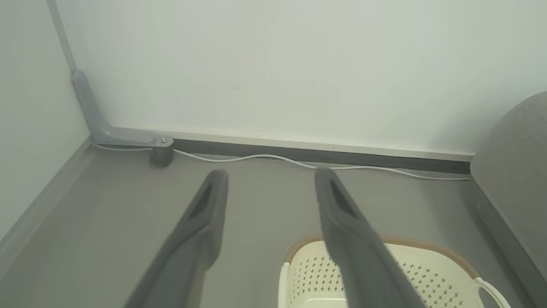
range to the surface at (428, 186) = 766 mm
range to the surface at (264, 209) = 679 mm
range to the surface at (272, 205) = 686 mm
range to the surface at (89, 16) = 577 mm
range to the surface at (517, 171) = 530 mm
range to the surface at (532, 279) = 500 mm
